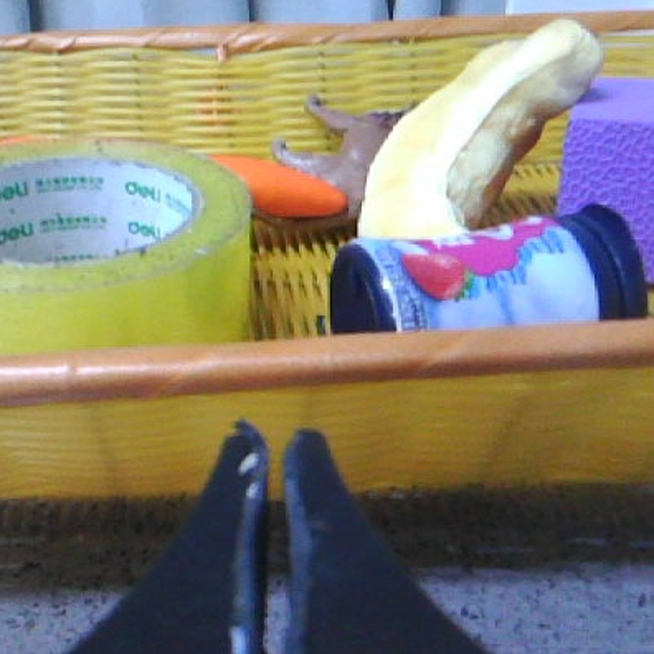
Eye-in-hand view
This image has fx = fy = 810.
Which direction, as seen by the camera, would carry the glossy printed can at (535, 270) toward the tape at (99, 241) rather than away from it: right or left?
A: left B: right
A
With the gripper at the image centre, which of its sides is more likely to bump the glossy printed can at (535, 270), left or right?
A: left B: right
B
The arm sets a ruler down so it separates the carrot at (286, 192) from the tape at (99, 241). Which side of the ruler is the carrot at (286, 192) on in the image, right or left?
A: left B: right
B
